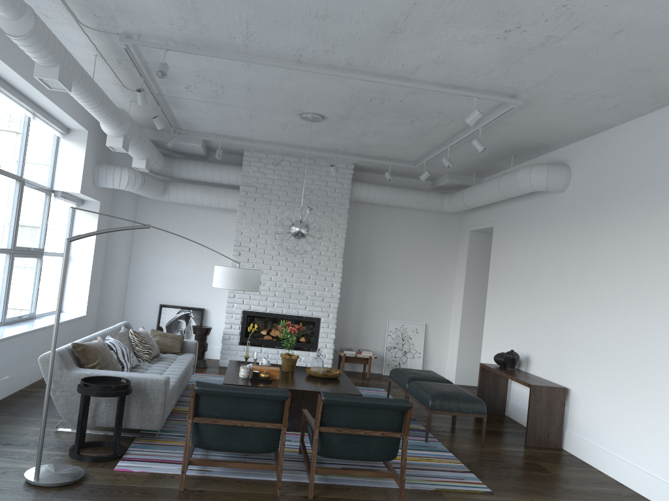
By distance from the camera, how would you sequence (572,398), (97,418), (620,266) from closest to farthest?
(97,418) < (620,266) < (572,398)

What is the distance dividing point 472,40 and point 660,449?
3.45m

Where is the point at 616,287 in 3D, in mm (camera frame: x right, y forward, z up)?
(2587, 5316, -339)

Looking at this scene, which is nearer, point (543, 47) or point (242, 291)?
point (543, 47)

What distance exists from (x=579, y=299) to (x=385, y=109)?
109 inches

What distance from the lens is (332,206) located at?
8.76 meters

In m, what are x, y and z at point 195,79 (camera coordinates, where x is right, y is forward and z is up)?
(-1.34, 5.57, 1.65)

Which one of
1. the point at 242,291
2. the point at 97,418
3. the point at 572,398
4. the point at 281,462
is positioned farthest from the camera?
the point at 242,291

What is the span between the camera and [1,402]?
533 centimetres

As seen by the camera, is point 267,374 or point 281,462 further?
point 267,374

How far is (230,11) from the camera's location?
400 cm

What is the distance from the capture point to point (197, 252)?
9040mm

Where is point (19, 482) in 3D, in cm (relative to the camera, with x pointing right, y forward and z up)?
(-195, 359, -144)

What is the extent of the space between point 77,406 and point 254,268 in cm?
430

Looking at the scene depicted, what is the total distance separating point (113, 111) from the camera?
18.2 ft

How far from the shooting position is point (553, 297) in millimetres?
6418

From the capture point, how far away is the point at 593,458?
5335 millimetres

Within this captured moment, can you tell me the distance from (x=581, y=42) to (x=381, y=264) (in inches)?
230

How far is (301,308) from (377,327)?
1463mm

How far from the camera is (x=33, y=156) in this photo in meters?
31.7

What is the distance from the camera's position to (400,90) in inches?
206

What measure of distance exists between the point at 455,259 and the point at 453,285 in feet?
1.39
